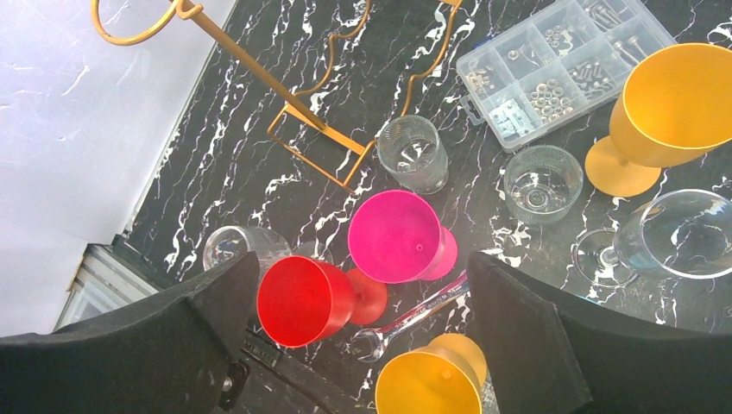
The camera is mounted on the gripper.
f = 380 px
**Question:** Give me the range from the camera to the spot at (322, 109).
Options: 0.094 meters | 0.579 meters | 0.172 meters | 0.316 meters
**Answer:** 0.579 meters

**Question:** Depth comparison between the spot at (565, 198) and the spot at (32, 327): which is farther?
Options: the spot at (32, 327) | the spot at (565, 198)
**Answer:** the spot at (32, 327)

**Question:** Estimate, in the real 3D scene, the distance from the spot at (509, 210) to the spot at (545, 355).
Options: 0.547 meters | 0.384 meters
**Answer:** 0.384 meters

